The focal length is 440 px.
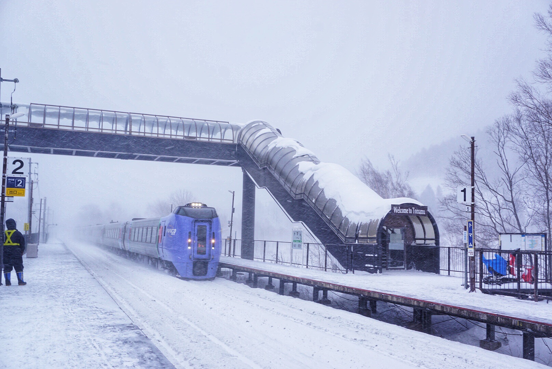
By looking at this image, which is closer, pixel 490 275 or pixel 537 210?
pixel 490 275

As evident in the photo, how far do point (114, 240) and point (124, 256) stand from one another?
391 cm

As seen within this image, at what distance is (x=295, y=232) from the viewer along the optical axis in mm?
23094

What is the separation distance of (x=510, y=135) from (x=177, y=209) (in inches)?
893

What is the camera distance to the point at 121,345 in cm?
750

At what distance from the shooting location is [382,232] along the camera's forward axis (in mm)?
18891

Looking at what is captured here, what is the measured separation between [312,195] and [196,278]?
736 cm

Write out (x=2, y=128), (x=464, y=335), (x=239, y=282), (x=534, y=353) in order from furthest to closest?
(x=2, y=128) > (x=239, y=282) > (x=464, y=335) > (x=534, y=353)

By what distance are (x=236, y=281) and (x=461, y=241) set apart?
22086mm

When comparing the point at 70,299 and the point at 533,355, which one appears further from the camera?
the point at 70,299

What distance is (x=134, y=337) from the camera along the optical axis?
8.12 m

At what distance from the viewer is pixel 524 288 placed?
12750mm

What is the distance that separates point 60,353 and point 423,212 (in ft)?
52.3

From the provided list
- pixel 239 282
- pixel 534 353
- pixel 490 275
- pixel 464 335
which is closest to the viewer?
pixel 534 353

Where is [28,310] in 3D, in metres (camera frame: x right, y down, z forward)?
(-5.87, 2.99, 10.44)

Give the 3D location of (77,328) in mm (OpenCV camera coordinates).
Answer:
(-3936, 2858, 8734)

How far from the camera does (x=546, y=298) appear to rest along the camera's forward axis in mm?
11719

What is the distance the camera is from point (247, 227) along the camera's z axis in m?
31.5

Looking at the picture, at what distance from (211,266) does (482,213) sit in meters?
18.1

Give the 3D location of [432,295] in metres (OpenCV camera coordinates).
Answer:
(4.10, 2.91, 11.53)

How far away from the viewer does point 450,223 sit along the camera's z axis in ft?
121

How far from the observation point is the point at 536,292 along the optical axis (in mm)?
11242

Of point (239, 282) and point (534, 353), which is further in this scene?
point (239, 282)
